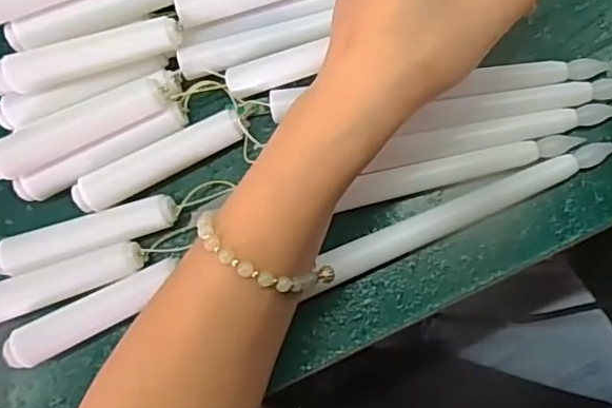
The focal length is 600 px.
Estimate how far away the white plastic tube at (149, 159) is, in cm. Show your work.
Edges: (74, 203), (243, 123)
Actual size ≈ 9.6 cm
Size in pixels = sqrt((243 - 74)^2 + (203 - 123)^2) = 187 px
Distance from the camera = focal length * actual size / size in pixels = 600 * 9.6 / 187 = 30.8 cm
